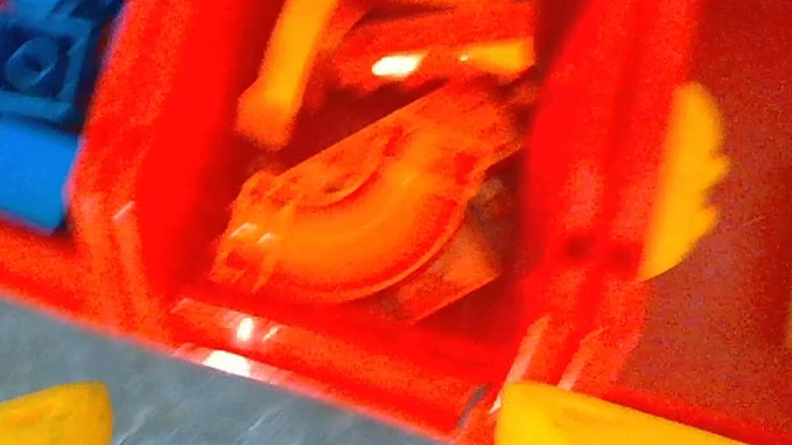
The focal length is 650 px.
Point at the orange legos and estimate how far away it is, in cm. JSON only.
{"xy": [346, 195], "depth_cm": 19.7}
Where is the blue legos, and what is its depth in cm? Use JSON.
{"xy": [18, 70], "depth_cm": 22.0}
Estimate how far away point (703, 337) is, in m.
0.20
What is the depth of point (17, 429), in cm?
7.4
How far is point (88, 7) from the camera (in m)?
0.24
